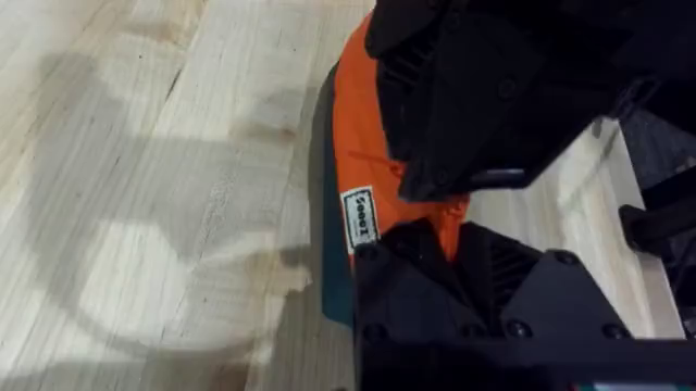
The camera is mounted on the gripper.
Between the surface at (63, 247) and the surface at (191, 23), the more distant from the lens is the surface at (191, 23).
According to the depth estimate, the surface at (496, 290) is 5.7in from the camera.
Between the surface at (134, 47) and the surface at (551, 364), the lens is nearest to the surface at (551, 364).
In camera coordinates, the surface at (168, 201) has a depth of 9.4in.
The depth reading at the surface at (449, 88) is 4.7in.
